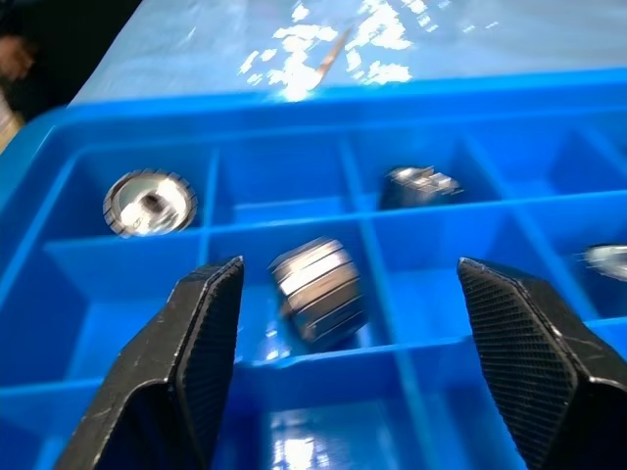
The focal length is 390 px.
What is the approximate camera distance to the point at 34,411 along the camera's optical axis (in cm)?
9.7

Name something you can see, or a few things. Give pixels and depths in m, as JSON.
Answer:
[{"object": "roller", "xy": [315, 289], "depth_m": 0.115}]

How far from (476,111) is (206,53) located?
0.26m

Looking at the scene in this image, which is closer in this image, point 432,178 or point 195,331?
point 195,331

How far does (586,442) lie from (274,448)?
0.08m

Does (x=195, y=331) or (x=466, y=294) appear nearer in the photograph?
(x=195, y=331)

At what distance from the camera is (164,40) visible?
0.35 meters

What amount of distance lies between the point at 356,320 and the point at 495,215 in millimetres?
61

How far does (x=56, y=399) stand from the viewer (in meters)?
0.09

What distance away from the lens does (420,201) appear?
147 mm

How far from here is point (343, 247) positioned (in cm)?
13.5

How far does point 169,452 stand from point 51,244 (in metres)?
0.09

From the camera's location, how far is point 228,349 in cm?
8.2

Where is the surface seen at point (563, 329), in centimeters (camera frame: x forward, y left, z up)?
(6.7, -4.5, -1.6)

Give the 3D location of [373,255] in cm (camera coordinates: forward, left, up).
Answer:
(12.4, -2.1, -0.6)

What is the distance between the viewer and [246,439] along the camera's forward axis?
11.5cm

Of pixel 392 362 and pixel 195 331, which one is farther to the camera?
pixel 392 362

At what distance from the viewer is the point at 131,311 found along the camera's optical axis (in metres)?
0.14
